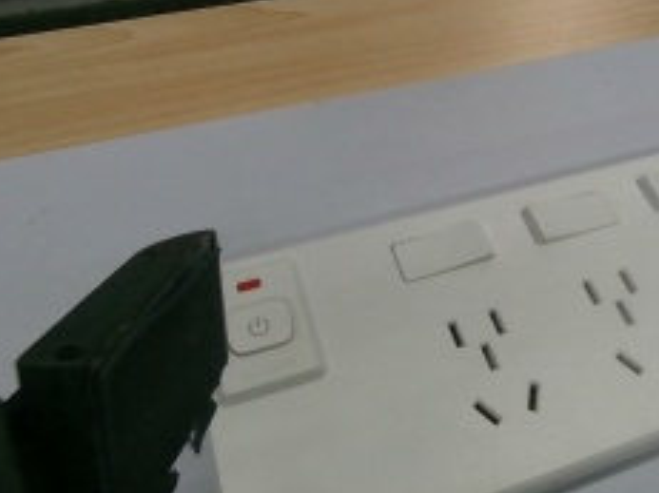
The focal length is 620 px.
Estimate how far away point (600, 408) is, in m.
0.167
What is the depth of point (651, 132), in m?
0.260
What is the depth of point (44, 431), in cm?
6.4
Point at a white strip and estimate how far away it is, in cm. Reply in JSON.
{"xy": [537, 340], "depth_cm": 17.7}
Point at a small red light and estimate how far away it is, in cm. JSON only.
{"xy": [252, 283], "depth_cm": 17.8}
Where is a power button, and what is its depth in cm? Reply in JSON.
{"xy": [261, 326], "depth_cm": 17.1}
